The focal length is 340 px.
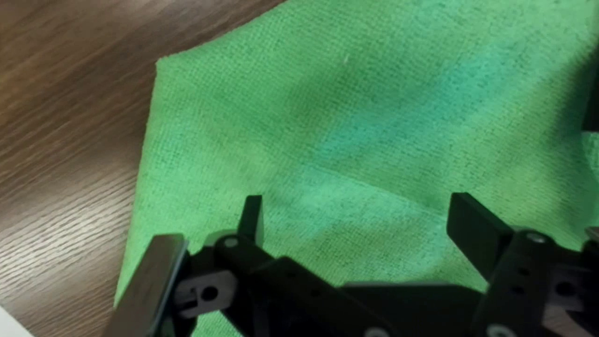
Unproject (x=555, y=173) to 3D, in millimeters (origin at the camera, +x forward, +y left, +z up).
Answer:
(175, -129, -2)

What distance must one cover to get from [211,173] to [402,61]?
0.11 metres

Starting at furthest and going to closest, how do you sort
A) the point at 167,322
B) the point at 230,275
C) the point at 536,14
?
the point at 536,14, the point at 230,275, the point at 167,322

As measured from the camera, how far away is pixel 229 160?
176mm

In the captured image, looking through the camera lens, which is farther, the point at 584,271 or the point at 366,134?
the point at 366,134

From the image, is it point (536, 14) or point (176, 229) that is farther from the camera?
point (176, 229)

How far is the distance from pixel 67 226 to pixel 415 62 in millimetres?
214

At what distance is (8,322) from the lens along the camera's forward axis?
237 mm

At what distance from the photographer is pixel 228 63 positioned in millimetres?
158

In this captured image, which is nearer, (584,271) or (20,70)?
(584,271)

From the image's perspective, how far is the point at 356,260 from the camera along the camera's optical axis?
7.99 inches

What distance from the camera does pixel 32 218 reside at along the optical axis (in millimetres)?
204

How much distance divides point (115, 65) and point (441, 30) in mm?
152

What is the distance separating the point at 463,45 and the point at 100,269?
23.9cm

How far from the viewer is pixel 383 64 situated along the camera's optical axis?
0.15m

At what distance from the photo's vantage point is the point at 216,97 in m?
0.16

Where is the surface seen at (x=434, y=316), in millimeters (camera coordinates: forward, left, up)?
(84, -33, -36)

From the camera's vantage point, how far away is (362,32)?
14.9 cm

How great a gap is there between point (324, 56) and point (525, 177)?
0.396 feet

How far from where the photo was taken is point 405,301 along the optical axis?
0.09 meters

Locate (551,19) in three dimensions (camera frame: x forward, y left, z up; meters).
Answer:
(0.146, -0.106, 0.064)

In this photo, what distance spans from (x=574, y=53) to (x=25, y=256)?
1.041 ft

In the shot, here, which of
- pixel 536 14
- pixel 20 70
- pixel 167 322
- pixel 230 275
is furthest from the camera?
pixel 20 70
